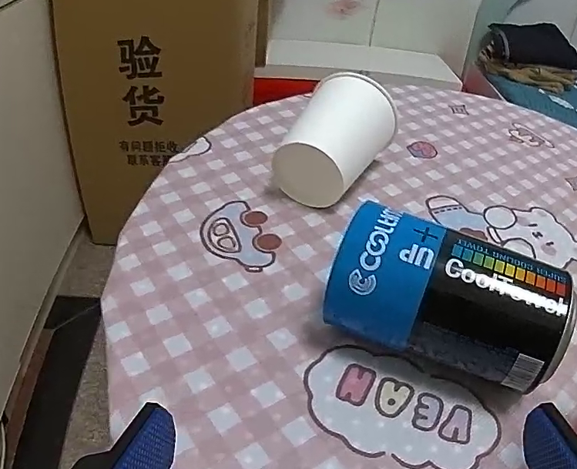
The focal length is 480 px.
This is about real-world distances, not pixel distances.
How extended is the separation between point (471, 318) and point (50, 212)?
43.81 inches

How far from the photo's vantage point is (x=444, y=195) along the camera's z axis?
0.346m

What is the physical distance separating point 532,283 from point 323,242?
0.463ft

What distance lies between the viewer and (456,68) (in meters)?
1.664

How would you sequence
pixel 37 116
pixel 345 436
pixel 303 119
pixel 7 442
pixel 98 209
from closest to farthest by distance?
pixel 345 436, pixel 303 119, pixel 7 442, pixel 37 116, pixel 98 209

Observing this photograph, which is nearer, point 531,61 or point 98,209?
point 98,209

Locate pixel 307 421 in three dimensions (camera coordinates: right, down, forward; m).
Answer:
(0.007, 0.083, 0.200)

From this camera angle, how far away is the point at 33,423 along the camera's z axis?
0.886m

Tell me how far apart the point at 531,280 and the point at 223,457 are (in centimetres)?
15.3

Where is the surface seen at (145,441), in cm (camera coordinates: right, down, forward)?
(-3.4, 4.6, 9.7)

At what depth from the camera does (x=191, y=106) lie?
1.054 meters

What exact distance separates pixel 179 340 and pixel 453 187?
23.9cm

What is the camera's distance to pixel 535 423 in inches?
3.73

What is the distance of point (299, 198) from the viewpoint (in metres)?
0.324

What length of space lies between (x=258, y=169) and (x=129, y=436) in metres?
0.280

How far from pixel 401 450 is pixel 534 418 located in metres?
0.106

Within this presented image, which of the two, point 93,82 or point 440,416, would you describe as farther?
point 93,82

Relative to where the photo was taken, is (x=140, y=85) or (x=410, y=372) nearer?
(x=410, y=372)

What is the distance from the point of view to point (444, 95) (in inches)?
19.80

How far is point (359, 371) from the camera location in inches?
8.75

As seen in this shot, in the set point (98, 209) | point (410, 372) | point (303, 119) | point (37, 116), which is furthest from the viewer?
point (98, 209)

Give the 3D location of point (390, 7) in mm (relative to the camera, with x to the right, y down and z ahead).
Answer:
(342, -825, 1537)

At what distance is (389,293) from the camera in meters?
0.196
